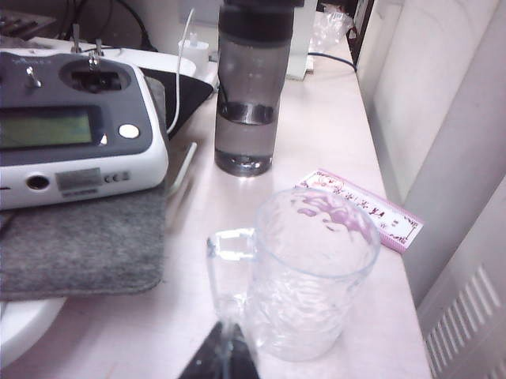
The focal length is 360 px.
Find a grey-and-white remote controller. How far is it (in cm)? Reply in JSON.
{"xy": [71, 126], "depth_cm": 25.0}
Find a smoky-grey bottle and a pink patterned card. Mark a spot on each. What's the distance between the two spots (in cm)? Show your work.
Smoky-grey bottle: at (249, 95), depth ≈ 35.6 cm
Pink patterned card: at (391, 217), depth ≈ 37.5 cm
Offset across the image ≈ 19.2 cm
Depth offset = 37.5 - 35.6 = 1.9 cm
Total distance = sqrt(offset across the image^2 + depth offset^2) = sqrt(19.2^2 + 1.9^2) = 19.3 cm
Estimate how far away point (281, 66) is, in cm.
34.9
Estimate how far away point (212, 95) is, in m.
0.571
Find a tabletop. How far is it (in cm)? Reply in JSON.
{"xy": [316, 134], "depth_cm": 50.9}
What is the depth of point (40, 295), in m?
0.202
